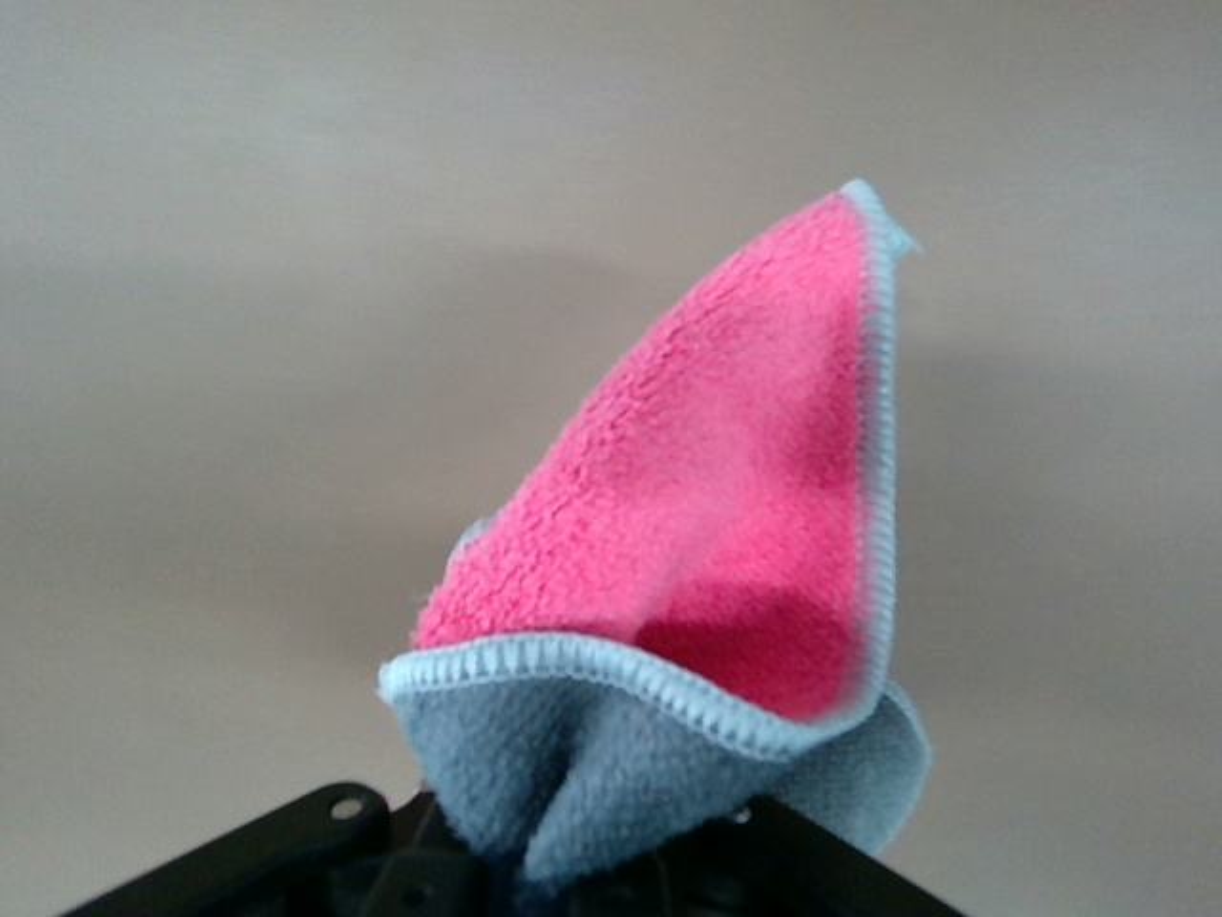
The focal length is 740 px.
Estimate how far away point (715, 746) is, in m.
0.096
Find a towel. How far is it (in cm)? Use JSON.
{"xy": [569, 688], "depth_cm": 10.0}
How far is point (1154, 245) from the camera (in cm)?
27.6
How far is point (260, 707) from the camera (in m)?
0.356
